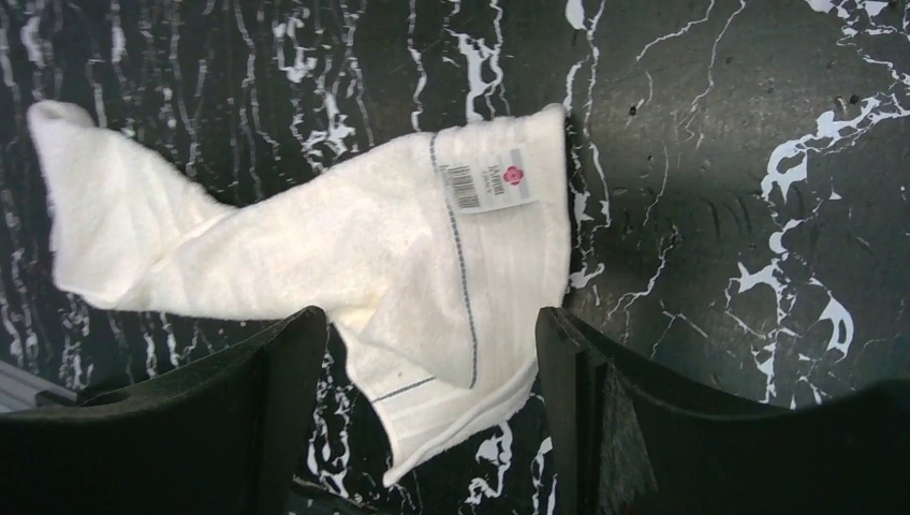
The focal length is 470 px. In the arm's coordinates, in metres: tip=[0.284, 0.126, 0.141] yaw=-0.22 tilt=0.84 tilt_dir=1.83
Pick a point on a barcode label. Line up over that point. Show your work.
Barcode label: at (487, 182)
Where the gripper would land: (531, 264)
Gap right in the picture ~ -0.019 m
Gap up in the picture ~ 0.043 m
Picture right, in the arm's axes = (cos(yaw), sin(yaw)) = (cos(-0.22), sin(-0.22)) = (0.976, -0.218)
Picture up, in the arm's axes = (-sin(yaw), cos(yaw)) = (0.218, 0.976)
Move = gap right * picture right + gap up * picture up = -0.019 * (0.976, -0.218) + 0.043 * (0.218, 0.976) = (-0.009, 0.046) m
New position = tip + move = (0.284, 0.126) + (-0.009, 0.046) = (0.275, 0.172) m
Length of the move = sqrt((-0.009)**2 + 0.046**2) = 0.047 m
Lined up before moving (within 0.02 m)? 0.047 >= 0.02, so no
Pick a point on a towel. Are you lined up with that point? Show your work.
Towel: at (415, 241)
Where the gripper would land: (531, 264)
Gap right in the picture ~ -0.069 m
Gap up in the picture ~ 0.009 m
Picture right, in the arm's axes = (cos(yaw), sin(yaw)) = (cos(-0.22), sin(-0.22)) = (0.976, -0.218)
Picture up, in the arm's axes = (-sin(yaw), cos(yaw)) = (0.218, 0.976)
Move = gap right * picture right + gap up * picture up = -0.069 * (0.976, -0.218) + 0.009 * (0.218, 0.976) = (-0.065, 0.024) m
New position = tip + move = (0.284, 0.126) + (-0.065, 0.024) = (0.219, 0.150) m
Length of the move = sqrt((-0.065)**2 + 0.024**2) = 0.069 m
Lined up (within 0.02 m)? 0.069 >= 0.02, so no
